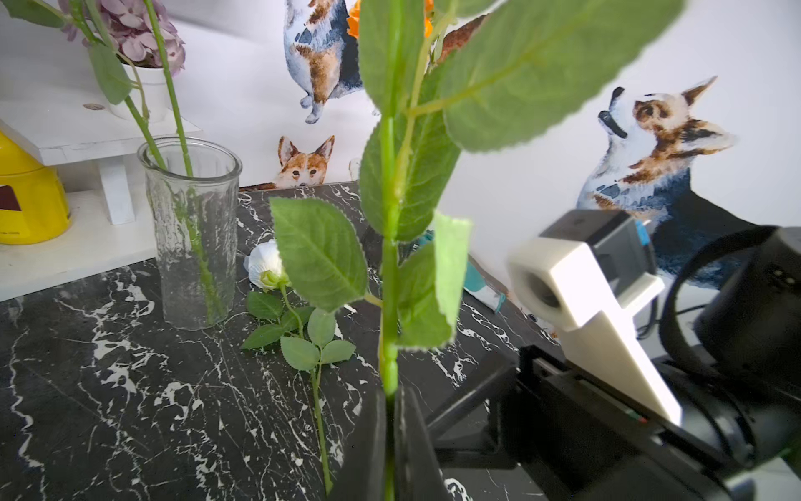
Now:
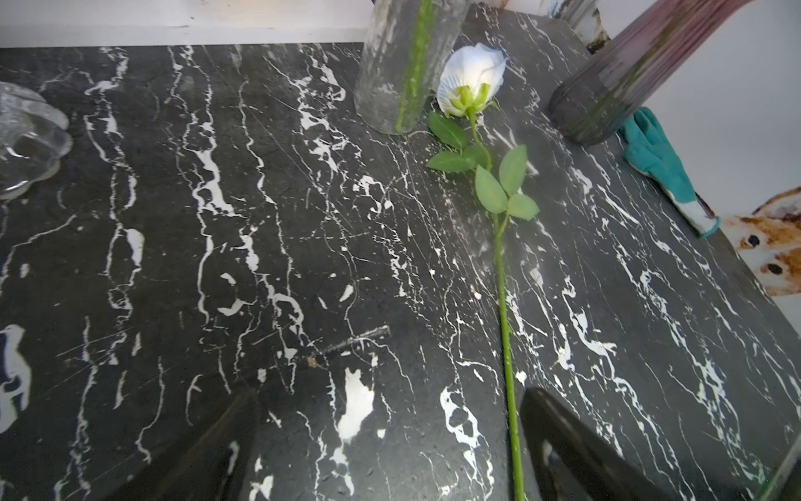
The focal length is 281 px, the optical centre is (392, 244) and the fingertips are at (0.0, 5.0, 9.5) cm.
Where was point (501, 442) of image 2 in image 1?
out of view
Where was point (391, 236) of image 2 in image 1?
[199, 438]
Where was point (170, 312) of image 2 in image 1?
out of view
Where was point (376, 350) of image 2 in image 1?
out of view
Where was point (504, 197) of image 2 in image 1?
[316, 351]
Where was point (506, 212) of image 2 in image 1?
[319, 364]
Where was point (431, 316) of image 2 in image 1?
out of view
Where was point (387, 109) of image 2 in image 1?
[198, 307]
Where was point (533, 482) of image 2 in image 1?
out of view
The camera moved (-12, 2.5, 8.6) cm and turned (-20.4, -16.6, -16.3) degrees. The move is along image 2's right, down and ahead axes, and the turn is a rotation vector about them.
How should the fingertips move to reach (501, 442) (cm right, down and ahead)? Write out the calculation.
Same point in image 1: out of view, so can't triangulate
Estimated depth ≈ 21.8 cm
Right of the camera ≈ 8.6 cm
Down from the camera ≈ 14.4 cm
Offset = (right, down, depth) - fingertips = (8.6, 14.4, 21.8) - (0.0, 5.0, 9.5) = (8.6, 9.4, 12.3) cm
Would the fingertips close on that exact spot? no
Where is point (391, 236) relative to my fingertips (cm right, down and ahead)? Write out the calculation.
Same point in image 1: (199, 438)
Lens distortion: small
With the camera's turn undone = (199, 438) rotated by (20.4, 16.6, 16.3) degrees = (294, 266)
Disparity in x = 294 - 391 = -97 px
Pixels from centre = 294 - 392 = -98 px
Depth = (focal length · move right - pixels from centre · move ahead) / disparity = (281 · (-12) - (-98) · 8.6) / (-97) = (-3372 - (-842.8)) / (-97) = -2529.2 / (-97) = 26.1 cm
Right of the camera = (x - centre x) · depth / focal length = (391 - 392) · 26.1 / 281 = -0.1 cm
Down from the camera = (y - centre y) · depth / focal length = (236 - 244) · 26.1 / 281 = -0.7 cm
Offset = (right, down, depth) - fingertips = (-0.1, -0.7, 26.1) - (0.0, 5.0, 9.5) = (-0.1, -5.7, 16.6) cm
Would the fingertips close on that exact spot? no
